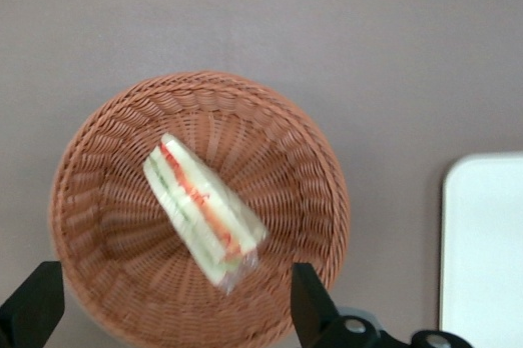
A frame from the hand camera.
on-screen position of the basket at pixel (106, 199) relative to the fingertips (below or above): Above.
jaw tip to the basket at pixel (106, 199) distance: 0.27 m.
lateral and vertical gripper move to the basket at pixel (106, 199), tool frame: Left by 0.10 m, down by 0.05 m.
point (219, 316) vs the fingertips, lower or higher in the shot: Lower.
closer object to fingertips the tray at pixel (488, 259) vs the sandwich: The sandwich.
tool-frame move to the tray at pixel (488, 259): Right by 0.33 m, down by 0.12 m, forward by 0.25 m.
